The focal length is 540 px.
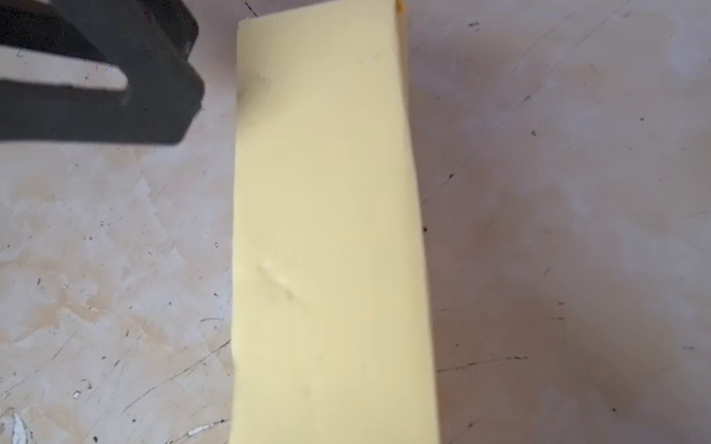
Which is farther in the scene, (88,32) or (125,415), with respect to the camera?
(125,415)

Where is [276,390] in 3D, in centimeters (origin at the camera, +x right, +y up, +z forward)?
(-1.6, -3.2, 10.5)

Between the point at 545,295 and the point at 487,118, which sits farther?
the point at 487,118

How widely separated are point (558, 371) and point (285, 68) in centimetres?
13.6

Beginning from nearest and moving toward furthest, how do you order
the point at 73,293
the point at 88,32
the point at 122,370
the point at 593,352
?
the point at 88,32 < the point at 593,352 < the point at 122,370 < the point at 73,293

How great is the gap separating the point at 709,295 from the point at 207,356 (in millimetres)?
181

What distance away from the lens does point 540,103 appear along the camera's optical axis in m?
0.245

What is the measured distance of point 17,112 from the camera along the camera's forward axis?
0.102 metres

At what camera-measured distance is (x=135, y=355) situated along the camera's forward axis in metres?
0.223

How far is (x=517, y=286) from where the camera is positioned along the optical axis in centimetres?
21.4

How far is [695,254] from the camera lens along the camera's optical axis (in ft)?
0.691

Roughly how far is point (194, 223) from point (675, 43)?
0.672 feet

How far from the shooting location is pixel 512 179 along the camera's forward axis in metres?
0.232

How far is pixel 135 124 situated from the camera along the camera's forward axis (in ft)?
0.373

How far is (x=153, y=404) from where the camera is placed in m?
0.213

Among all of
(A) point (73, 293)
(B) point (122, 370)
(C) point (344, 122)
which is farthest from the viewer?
(A) point (73, 293)

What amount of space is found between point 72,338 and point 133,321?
0.033 metres

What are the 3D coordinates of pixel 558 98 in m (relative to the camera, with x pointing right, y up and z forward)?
(0.078, 0.044, 0.244)

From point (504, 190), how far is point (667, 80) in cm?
7.0

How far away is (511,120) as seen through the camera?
0.799 ft

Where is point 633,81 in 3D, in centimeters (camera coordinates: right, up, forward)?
(10.4, 4.8, 24.2)

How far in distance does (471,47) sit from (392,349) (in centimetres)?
18.5

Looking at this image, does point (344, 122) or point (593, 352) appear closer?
point (344, 122)
